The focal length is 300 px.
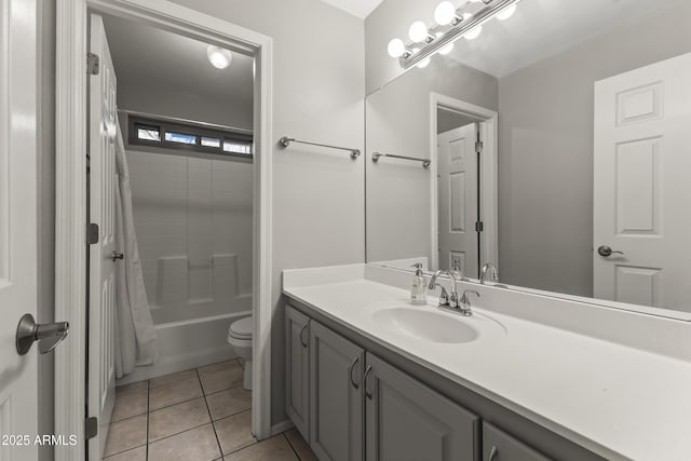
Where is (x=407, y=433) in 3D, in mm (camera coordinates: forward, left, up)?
(827, -173, -567)

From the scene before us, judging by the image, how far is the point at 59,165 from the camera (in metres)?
1.12

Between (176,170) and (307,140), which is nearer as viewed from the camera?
(307,140)

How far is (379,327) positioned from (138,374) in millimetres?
2020

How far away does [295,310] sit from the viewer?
4.84 ft

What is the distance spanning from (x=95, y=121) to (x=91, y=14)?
48cm

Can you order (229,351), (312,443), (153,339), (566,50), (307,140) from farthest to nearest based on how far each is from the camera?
(229,351) > (153,339) > (307,140) > (312,443) > (566,50)

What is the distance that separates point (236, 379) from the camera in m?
2.13

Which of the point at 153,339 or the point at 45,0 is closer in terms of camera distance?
the point at 45,0

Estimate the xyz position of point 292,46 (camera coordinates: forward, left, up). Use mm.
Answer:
(1604, 289, 994)

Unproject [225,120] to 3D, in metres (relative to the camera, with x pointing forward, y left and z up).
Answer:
(2.92, 1.19, 1.09)

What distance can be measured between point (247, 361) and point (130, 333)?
77 centimetres

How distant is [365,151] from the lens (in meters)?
1.86

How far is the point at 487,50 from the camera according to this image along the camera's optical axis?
4.14 ft

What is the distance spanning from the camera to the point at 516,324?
1.04 metres

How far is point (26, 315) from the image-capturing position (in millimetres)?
569

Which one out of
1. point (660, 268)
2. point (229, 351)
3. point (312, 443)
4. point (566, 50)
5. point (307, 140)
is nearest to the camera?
point (660, 268)

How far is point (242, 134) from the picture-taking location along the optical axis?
2885mm

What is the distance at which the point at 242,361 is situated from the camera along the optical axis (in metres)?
2.41

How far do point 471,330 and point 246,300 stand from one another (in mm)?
2271

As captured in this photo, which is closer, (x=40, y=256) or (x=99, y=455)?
(x=40, y=256)

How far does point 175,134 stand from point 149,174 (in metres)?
0.43

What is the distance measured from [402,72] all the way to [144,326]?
89.6 inches
